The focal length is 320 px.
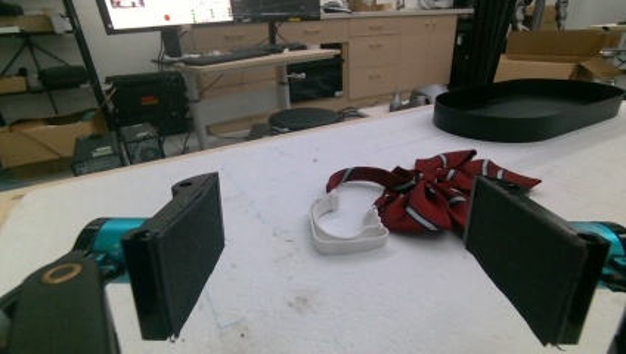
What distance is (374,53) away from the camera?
9.602 ft

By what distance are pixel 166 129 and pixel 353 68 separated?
1687mm

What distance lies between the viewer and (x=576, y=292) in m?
0.062

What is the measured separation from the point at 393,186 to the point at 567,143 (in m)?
0.248

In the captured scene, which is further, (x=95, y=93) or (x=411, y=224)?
(x=95, y=93)

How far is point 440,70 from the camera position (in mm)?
3411

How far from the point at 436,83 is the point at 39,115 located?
366.2 cm

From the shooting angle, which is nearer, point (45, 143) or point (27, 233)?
point (27, 233)

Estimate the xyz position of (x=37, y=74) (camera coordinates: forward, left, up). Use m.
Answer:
(2.319, 2.002, 0.742)

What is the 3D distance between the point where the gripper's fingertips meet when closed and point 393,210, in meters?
0.130

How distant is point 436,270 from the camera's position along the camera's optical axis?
188 millimetres

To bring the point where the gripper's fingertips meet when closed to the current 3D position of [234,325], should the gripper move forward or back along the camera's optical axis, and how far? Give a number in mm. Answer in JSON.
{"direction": "forward", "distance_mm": 48}

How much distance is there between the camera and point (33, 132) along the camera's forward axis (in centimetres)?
194.3

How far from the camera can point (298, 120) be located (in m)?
1.293

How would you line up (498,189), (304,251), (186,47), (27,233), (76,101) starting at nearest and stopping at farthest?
(498,189) < (304,251) < (27,233) < (186,47) < (76,101)

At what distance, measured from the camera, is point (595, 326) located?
15.1 centimetres

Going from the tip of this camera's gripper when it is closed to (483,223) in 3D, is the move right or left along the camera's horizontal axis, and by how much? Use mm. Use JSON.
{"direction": "right", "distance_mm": 39}

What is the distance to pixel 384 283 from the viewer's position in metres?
0.180

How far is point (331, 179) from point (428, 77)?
11.416 feet

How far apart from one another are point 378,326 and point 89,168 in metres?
1.394

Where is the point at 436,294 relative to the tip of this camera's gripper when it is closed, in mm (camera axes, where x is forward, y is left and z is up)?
(60, -57, -58)

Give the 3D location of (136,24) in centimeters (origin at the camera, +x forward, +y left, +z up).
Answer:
(139.2, 76.8, 66.6)

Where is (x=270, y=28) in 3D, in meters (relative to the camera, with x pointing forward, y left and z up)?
(1.924, 0.245, 0.889)

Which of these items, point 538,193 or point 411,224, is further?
point 538,193

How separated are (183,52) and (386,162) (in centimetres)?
239.8

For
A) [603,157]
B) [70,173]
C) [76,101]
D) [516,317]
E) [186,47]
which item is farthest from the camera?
[76,101]

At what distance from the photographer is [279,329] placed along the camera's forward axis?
0.515 feet
